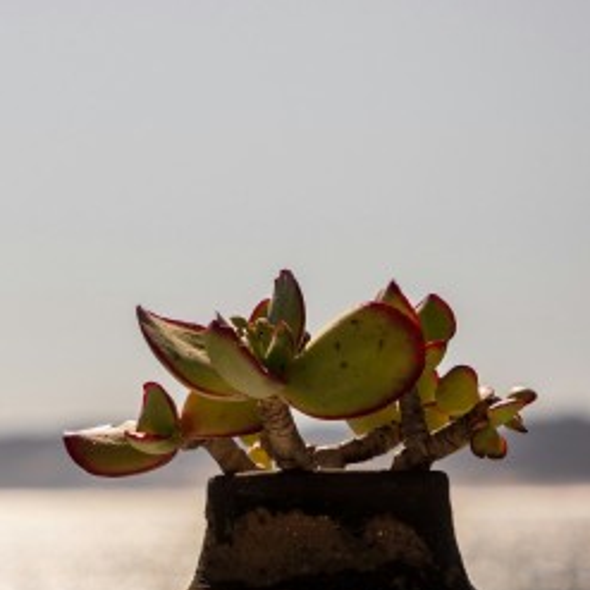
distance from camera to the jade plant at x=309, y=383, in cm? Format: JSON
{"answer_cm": 97.9}
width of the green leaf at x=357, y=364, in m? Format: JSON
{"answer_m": 0.026}
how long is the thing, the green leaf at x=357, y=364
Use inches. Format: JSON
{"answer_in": 1.5}
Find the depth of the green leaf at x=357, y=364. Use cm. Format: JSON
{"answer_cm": 97.5}
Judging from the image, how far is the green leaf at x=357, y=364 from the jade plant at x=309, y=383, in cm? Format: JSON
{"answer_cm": 1.4}
